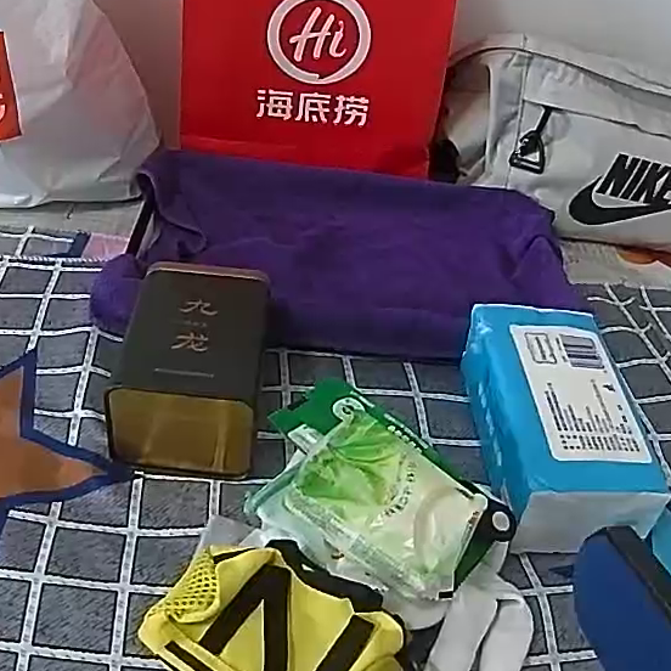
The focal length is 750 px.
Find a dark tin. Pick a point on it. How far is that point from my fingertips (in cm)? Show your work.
Where the fingertips would meet: pixel (263, 513), depth: about 13.1 cm
Dark tin: pixel (186, 368), depth: about 38.7 cm
Ahead = object depth - fingertip depth = 38.7 - 13.1 = 25.6 cm
Right of the fingertips: about -4.0 cm
Down from the fingertips: about -0.9 cm
Distance = sqrt(ahead^2 + right^2 + down^2) = sqrt(25.6^2 + (-4.0)^2 + (-0.9)^2) = 25.9 cm
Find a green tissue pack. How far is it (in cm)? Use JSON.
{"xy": [375, 508], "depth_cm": 30.1}
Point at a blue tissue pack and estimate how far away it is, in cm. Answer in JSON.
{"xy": [557, 423], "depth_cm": 38.1}
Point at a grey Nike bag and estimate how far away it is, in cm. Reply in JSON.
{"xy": [618, 156], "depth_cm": 61.8}
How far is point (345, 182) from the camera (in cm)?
64.2
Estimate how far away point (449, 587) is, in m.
0.308
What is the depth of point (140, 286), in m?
0.484
